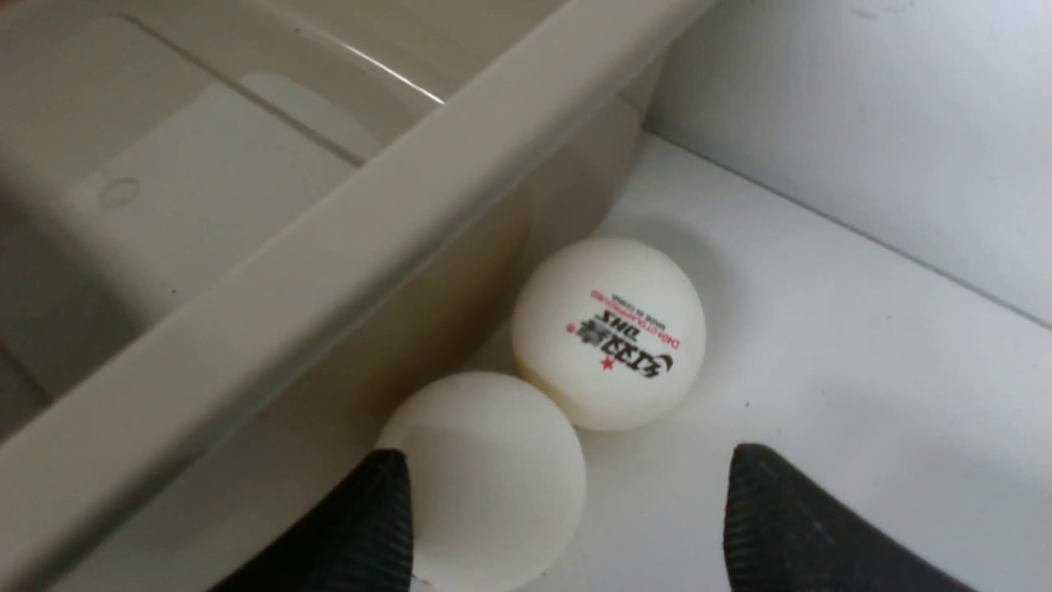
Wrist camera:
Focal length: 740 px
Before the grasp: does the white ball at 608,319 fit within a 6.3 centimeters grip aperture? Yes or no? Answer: Yes
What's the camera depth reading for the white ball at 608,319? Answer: Depth: 13.3 centimeters.
